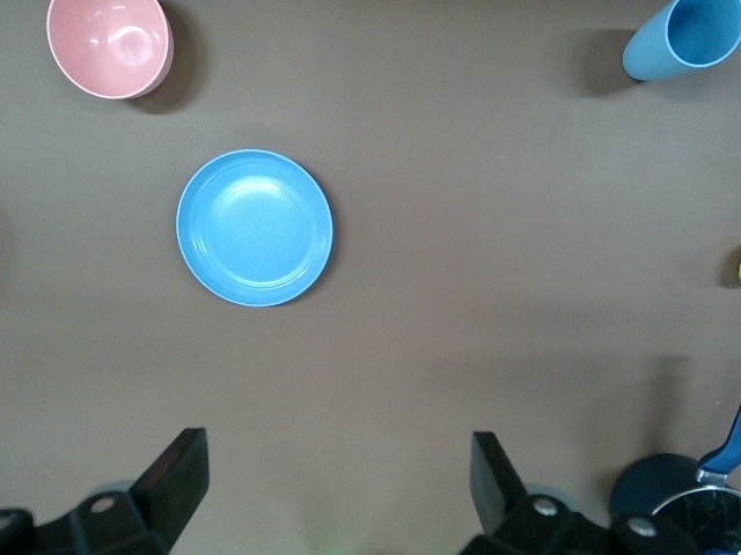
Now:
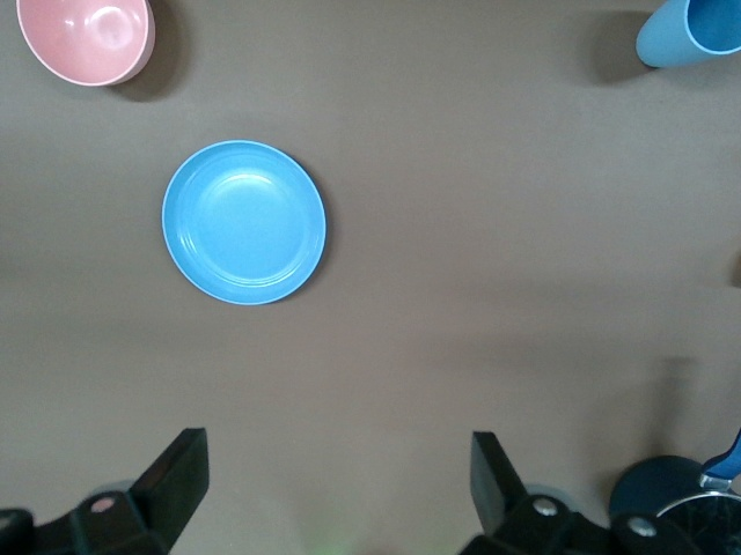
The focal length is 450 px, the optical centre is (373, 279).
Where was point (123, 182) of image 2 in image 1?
[139, 189]
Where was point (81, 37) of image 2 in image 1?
[104, 54]
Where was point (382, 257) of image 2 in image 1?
[386, 260]
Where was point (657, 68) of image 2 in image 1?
[642, 81]
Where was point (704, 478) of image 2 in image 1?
[701, 473]
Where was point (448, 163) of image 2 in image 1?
[448, 170]
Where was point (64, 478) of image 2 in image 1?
[73, 480]
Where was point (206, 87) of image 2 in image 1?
[220, 100]
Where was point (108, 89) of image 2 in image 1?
[127, 102]
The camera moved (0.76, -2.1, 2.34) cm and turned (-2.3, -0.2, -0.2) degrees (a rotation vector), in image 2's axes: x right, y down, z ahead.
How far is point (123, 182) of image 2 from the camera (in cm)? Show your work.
Same point in image 1: (139, 189)
Lens distortion: small
With the camera's turn undone = (139, 189) rotated by (2.3, 0.2, 0.2) degrees = (139, 169)
Shift in x = 139 - 123 = 16 px
Pixels from centre = 139 - 373 = -234 px
Depth = (focal length × move right - pixels from centre × move ahead) / shift = (450 × 0.76 - (-234) × 2.34) / 16 = (342 - (-547.56)) / 16 = 889.56 / 16 = 55.6 cm
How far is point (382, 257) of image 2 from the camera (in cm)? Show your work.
Same point in image 1: (386, 260)
Lens distortion: small
With the camera's turn undone = (386, 260) rotated by (2.3, 0.2, 0.2) degrees = (388, 242)
Shift in y = 242 - 257 = -15 px
Pixels from centre = 242 - 279 = -37 px
Depth = (focal length × move down - pixels from centre × move ahead) / shift = (450 × (-2.1) - (-37) × 2.34) / (-15) = (-945 - (-86.58)) / (-15) = -858.42 / (-15) = 57.2 cm
